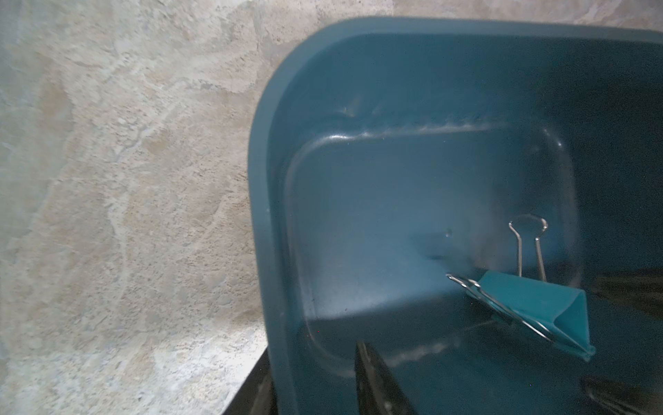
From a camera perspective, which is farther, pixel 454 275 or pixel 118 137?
pixel 454 275

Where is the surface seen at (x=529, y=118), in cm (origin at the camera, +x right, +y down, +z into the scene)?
(13.7, -5.8, 15.6)

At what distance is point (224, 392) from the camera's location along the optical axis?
0.120 m

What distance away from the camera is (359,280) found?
12.8 cm

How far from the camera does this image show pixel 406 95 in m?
0.113

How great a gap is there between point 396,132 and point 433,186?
0.038 m

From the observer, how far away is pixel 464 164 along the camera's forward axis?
0.146m

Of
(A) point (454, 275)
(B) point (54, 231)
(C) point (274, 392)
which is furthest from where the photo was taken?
(A) point (454, 275)

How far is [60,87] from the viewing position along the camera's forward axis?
0.106 m

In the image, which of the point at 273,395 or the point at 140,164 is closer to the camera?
the point at 273,395

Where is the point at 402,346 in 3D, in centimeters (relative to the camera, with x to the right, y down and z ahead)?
(4.2, 7.1, 12.9)

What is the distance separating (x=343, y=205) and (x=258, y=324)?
0.075m

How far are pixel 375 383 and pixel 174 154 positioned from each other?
127mm

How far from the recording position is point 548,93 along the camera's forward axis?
15.0cm

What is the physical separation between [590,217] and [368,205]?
17.3cm

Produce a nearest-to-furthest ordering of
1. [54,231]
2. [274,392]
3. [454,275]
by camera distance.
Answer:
[274,392]
[54,231]
[454,275]

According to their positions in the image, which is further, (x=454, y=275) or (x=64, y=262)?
(x=454, y=275)

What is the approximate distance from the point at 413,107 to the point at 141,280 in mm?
162

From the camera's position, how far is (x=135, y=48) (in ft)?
0.370

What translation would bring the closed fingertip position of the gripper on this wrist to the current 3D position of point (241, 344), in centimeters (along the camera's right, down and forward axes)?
(-4.5, 1.6, 2.6)

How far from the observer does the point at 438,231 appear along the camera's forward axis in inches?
5.55

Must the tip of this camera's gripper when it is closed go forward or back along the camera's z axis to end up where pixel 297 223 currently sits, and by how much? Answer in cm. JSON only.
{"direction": "forward", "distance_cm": 2.7}

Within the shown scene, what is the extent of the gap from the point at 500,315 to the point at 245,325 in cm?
14.8

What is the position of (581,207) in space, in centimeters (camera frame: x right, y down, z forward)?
(18.6, -0.2, 16.9)

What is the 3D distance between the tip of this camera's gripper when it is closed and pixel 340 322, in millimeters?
30

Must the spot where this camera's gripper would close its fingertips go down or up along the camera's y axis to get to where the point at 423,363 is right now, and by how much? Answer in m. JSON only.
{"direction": "down", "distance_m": 0.028}

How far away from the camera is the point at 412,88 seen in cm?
10.8
